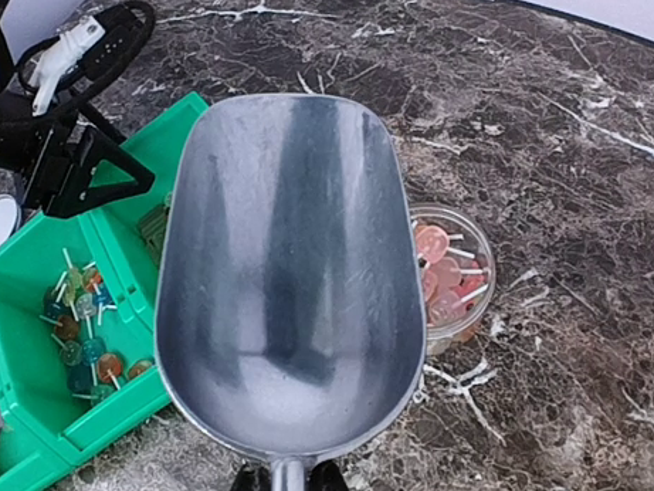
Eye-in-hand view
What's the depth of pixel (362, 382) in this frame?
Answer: ~106 mm
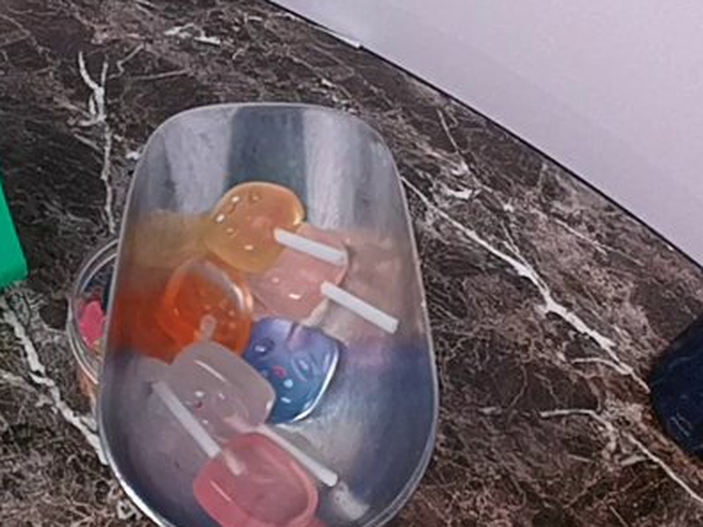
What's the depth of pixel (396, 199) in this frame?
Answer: ~124 mm
